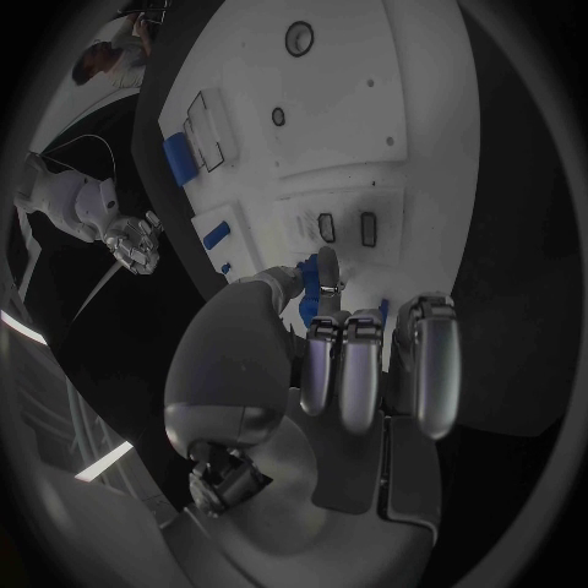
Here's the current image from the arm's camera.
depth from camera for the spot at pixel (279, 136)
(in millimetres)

110 mm

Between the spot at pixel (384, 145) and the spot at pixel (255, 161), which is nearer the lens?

the spot at pixel (384, 145)

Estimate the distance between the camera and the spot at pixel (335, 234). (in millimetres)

137 mm

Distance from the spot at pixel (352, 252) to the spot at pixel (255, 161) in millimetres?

118 mm

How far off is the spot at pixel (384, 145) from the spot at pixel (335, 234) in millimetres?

70 mm

